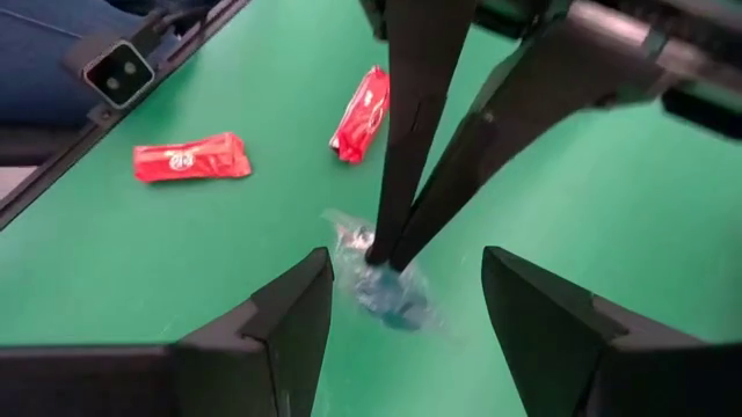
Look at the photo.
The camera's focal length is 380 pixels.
true length of the red-wrapped candy at x=206, y=158 (inches):
3.2
the red-wrapped candy at x=206, y=158 width estimate (inches):
1.0
estimated depth of the red-wrapped candy at x=206, y=158 (inches):
11.3
